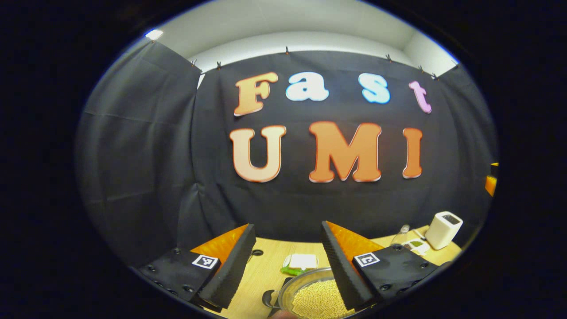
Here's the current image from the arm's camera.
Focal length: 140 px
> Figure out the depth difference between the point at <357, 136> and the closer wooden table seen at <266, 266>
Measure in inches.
6 inches
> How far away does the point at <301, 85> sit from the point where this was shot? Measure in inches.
26 inches
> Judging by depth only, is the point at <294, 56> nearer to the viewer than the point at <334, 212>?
no
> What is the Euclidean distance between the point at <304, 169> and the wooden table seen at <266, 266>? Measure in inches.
20 inches
